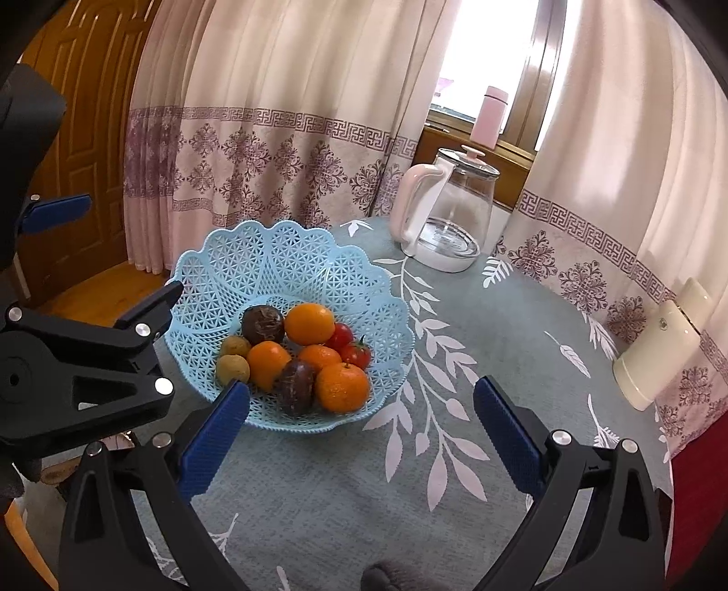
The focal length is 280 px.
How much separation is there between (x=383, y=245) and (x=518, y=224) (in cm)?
30.2

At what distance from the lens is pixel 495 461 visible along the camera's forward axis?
0.20 m

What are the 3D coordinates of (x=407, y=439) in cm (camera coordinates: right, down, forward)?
(3.9, 11.7, 21.1)

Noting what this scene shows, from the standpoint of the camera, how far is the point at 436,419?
9.12 inches

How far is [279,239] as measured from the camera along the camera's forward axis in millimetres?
288

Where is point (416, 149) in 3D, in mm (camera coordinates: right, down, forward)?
(132, -360, 595)

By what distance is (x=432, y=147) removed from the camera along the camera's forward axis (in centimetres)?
57.7

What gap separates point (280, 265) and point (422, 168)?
0.778ft

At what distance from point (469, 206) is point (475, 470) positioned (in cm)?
37.0

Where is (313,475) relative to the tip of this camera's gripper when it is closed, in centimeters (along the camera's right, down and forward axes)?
(-3.5, 8.8, 3.9)

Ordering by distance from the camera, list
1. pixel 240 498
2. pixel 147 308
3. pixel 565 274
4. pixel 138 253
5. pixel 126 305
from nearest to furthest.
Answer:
pixel 147 308, pixel 240 498, pixel 565 274, pixel 126 305, pixel 138 253

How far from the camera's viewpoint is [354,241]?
439 millimetres

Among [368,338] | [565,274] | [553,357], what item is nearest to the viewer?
[368,338]

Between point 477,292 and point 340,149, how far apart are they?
1.539 ft

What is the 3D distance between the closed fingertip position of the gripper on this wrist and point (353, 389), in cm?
6.0

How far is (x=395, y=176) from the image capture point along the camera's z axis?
0.63m

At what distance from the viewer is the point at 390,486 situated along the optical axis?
0.17 metres

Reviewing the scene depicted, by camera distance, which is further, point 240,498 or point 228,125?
point 228,125

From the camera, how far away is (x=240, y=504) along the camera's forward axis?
136mm

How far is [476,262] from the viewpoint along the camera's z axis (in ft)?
1.68

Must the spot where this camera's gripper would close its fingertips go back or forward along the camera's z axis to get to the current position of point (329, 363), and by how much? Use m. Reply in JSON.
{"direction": "forward", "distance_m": 0.086}

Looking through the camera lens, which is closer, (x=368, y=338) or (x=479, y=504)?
(x=479, y=504)

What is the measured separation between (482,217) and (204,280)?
413 mm

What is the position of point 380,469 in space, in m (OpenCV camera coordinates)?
(0.014, 0.130, 0.185)

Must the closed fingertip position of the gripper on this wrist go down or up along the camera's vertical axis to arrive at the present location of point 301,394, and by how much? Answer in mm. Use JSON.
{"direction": "down", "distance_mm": 26}

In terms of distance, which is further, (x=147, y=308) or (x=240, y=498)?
(x=240, y=498)

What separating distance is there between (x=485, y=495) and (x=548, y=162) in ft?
1.85
